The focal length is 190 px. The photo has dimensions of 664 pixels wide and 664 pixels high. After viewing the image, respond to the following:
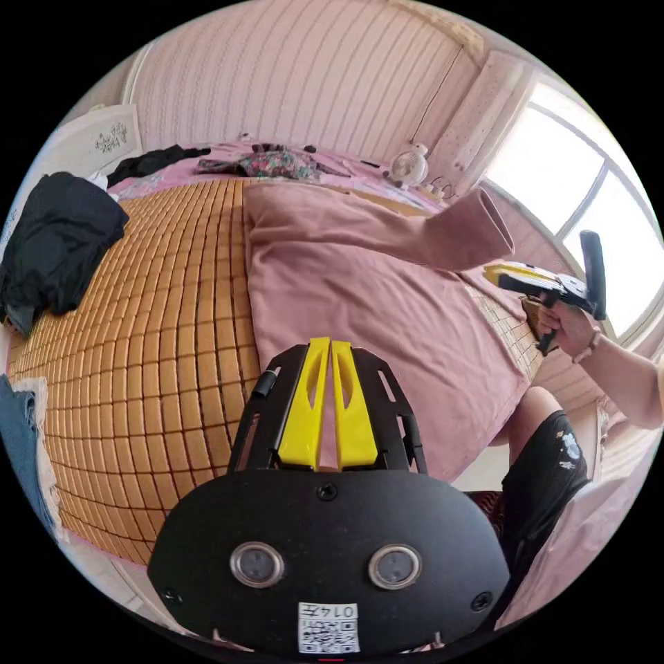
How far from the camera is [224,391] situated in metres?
0.189

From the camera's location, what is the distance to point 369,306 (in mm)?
309

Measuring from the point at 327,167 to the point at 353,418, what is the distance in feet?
3.822

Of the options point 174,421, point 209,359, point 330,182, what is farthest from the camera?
point 330,182

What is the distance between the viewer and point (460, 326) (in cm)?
37.0

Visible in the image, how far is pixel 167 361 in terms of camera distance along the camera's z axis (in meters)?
0.182

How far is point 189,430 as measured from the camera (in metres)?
0.157

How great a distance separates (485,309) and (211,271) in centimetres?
69.9

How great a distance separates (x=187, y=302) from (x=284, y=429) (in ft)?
0.864

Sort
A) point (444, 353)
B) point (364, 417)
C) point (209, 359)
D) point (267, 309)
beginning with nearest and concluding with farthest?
point (364, 417)
point (209, 359)
point (267, 309)
point (444, 353)

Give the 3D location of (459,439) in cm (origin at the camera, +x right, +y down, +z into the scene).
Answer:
(18.9, 15.3, 23.5)

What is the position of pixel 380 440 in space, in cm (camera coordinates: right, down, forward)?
(1.7, 3.8, 6.6)

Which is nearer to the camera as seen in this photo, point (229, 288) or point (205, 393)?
point (205, 393)

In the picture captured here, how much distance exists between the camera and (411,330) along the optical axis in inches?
12.28

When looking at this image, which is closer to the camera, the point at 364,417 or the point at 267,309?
the point at 364,417

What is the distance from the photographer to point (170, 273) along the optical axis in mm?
242

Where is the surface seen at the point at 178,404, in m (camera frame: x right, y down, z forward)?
(-0.173, 0.073, 0.165)

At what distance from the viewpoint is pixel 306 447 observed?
63 millimetres

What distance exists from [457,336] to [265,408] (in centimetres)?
39.2

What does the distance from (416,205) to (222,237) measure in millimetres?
998

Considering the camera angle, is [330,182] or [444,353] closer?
[444,353]

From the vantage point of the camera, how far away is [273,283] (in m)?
0.266

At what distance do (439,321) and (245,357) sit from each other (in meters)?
0.345
